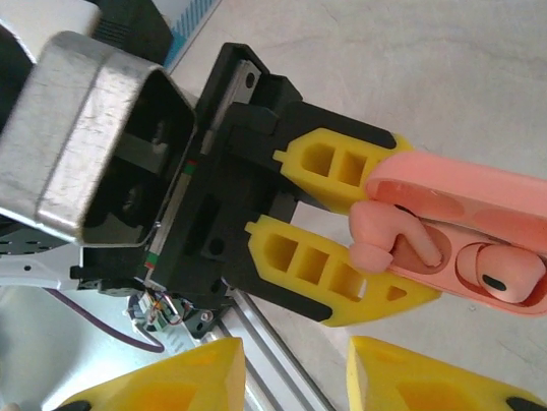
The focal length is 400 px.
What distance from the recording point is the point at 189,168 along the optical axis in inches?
5.65

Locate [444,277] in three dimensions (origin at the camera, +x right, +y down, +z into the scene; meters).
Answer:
(0.050, 0.021, 0.114)

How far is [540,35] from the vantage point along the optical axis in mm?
349

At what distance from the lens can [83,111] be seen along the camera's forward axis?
7.9cm

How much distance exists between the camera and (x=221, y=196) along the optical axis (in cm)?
14.2

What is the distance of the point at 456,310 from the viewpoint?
1.127 ft

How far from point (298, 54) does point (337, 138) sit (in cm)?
39.6

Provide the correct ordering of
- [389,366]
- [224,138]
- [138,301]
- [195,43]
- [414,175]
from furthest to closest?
1. [195,43]
2. [138,301]
3. [224,138]
4. [414,175]
5. [389,366]

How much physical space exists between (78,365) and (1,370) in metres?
0.213

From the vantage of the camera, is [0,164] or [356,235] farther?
[356,235]

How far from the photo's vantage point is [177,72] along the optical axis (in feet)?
1.985

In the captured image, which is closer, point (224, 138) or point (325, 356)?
point (224, 138)

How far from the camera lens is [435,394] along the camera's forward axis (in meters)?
0.069

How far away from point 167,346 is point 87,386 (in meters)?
0.164

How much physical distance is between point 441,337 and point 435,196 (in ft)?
0.930

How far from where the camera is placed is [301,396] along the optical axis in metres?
0.403

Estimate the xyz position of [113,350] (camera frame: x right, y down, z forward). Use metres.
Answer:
(-0.222, 0.202, 0.560)

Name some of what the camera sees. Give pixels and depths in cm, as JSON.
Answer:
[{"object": "salmon-pink charging case", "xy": [495, 201], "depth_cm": 9.7}]
